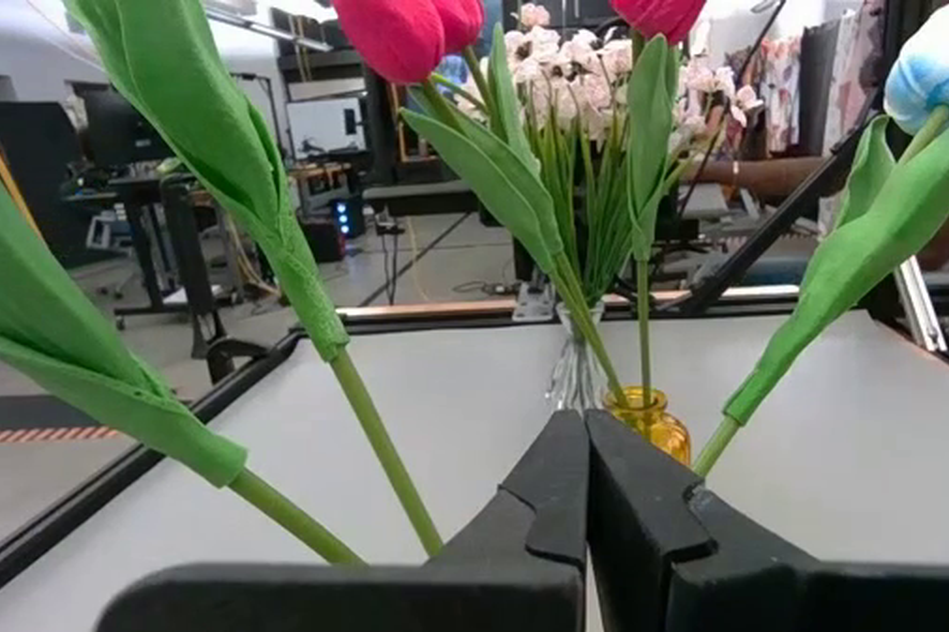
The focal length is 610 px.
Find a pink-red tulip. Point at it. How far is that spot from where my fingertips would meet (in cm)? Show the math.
Where the fingertips would meet: pixel (582, 449), depth ≈ 11.0 cm
Pink-red tulip: pixel (398, 57), depth ≈ 22.5 cm
Ahead = object depth - fingertip depth = 22.5 - 11.0 = 11.5 cm
Right of the fingertips ≈ -5.7 cm
Down from the fingertips ≈ -12.5 cm
Straight-line distance = sqrt(ahead^2 + right^2 + down^2) = sqrt(11.5^2 + (-5.7)^2 + (-12.5)^2) = 17.9 cm
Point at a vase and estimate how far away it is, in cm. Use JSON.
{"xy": [657, 424], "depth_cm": 34.0}
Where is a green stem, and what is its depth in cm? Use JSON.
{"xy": [252, 488], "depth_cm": 11.7}
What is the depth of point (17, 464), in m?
2.41
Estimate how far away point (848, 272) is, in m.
0.16
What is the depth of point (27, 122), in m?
4.45
